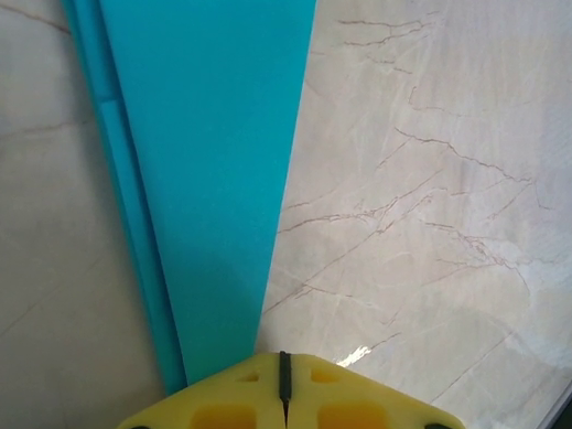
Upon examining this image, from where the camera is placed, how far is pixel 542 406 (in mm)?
263

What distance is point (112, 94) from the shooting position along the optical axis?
0.061m

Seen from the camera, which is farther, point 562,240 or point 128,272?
point 562,240

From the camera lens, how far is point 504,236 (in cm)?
17.1

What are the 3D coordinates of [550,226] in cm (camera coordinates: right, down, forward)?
(12.6, 0.6, 20.6)

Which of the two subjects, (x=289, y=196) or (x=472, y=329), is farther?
(x=472, y=329)

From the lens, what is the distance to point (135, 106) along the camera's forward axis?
6.2 cm

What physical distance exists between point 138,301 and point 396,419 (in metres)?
0.045

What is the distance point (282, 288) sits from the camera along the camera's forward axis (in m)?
0.094

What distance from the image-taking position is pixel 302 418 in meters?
0.064

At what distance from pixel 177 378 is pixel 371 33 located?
8.3cm

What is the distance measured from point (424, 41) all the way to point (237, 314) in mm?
83

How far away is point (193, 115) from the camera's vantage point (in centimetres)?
6.9

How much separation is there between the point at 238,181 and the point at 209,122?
1.2cm

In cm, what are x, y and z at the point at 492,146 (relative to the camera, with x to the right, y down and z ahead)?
(7.1, -2.3, 14.8)

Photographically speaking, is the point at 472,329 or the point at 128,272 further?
the point at 472,329

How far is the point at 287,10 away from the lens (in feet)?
0.250

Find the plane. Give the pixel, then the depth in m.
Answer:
[212, 148], 0.072 m
